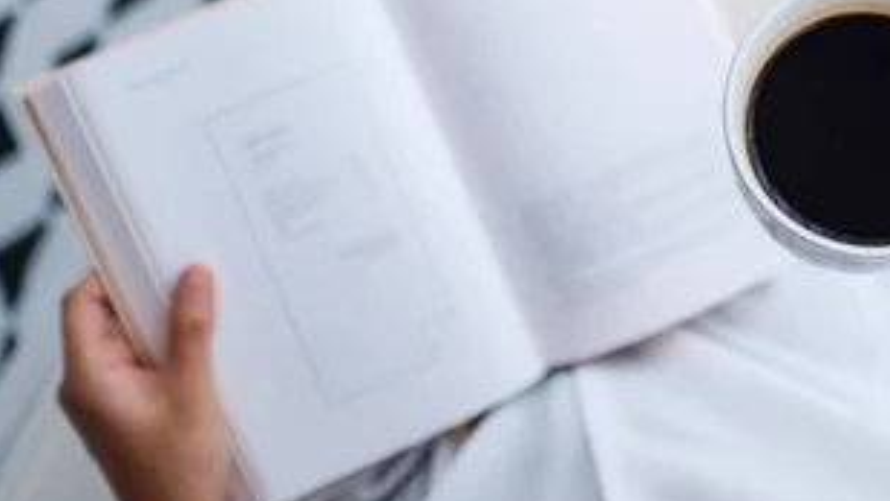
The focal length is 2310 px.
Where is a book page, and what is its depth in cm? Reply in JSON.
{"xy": [309, 223], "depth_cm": 92.0}
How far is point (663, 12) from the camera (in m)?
0.952
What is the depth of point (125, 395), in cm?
88.4
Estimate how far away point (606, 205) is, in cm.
93.4
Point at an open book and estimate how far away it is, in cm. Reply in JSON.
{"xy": [419, 165], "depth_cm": 92.8}
